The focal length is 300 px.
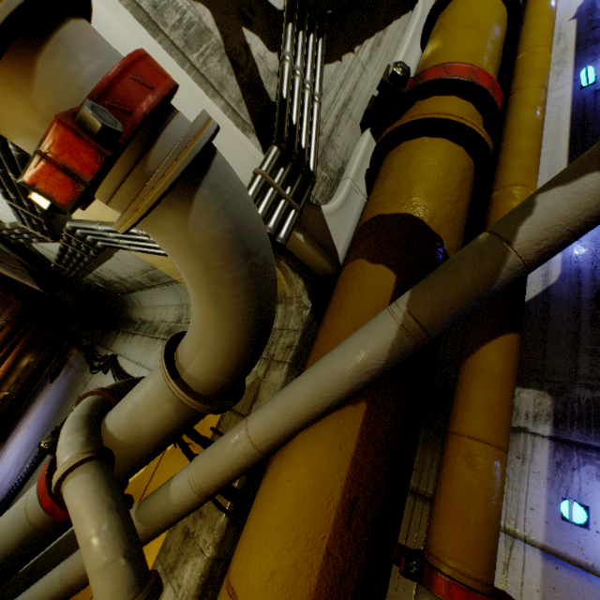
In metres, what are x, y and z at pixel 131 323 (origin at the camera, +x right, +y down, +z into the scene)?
(-3.64, 0.52, 6.49)

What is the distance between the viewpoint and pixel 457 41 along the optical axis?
8.81 ft

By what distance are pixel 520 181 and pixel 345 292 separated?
125 cm

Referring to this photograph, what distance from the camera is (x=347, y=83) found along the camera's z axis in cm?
278

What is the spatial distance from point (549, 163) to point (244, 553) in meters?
3.14

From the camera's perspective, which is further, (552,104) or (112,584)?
(552,104)

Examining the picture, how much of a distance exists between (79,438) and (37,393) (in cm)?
1220

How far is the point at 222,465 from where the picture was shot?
165 centimetres

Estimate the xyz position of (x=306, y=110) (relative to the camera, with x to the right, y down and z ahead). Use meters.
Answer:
(0.05, -1.41, 2.22)

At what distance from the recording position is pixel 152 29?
5.43ft

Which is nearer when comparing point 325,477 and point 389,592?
point 325,477

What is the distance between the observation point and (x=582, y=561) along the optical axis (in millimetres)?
1188

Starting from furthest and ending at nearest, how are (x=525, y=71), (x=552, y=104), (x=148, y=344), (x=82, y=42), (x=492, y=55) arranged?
(x=148, y=344), (x=492, y=55), (x=552, y=104), (x=525, y=71), (x=82, y=42)

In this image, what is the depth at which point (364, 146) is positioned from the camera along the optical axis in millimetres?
2752

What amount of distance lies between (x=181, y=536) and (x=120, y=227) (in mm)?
2168

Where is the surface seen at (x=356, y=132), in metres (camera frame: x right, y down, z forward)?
(0.54, -1.59, 2.85)

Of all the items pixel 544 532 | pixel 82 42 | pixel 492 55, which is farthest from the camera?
pixel 492 55

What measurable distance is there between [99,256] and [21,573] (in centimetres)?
404

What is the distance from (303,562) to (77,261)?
5.18 m

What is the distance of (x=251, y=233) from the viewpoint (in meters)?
1.42

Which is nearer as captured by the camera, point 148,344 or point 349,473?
point 349,473

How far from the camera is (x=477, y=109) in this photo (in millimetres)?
2404

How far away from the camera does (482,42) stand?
8.75ft
